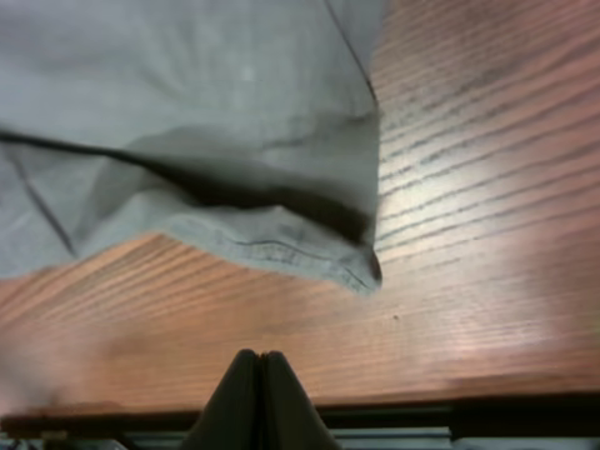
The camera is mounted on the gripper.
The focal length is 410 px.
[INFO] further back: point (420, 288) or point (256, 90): point (420, 288)
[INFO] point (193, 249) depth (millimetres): 233
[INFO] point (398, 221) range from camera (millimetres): 198
